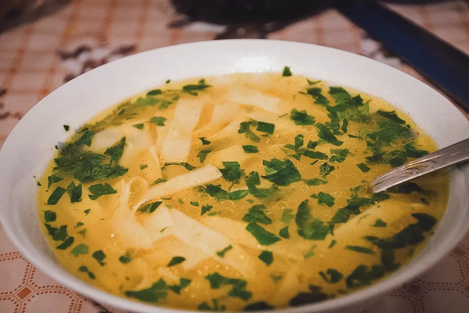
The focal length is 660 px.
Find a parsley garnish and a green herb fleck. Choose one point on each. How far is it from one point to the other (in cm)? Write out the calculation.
Parsley garnish: pixel (231, 282), depth ≈ 26.3 cm
Green herb fleck: pixel (262, 234), depth ≈ 27.7 cm
Gap across the image ≈ 2.1 cm
Depth gap = 27.7 - 26.3 = 1.4 cm
Total distance = √(gap across the image² + depth gap²) = √(2.1² + 1.4²) = 2.5 cm
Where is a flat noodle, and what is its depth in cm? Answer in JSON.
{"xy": [181, 183], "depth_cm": 30.1}
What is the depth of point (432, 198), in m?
0.287
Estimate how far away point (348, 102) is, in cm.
35.2
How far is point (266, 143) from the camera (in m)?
0.328
